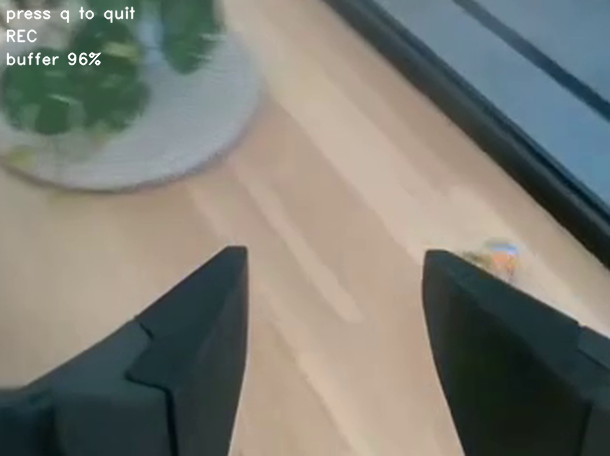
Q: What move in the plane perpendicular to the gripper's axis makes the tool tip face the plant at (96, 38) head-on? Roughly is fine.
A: Left by 12 cm / up by 2 cm.
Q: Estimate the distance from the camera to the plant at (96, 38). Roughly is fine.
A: 33 cm.
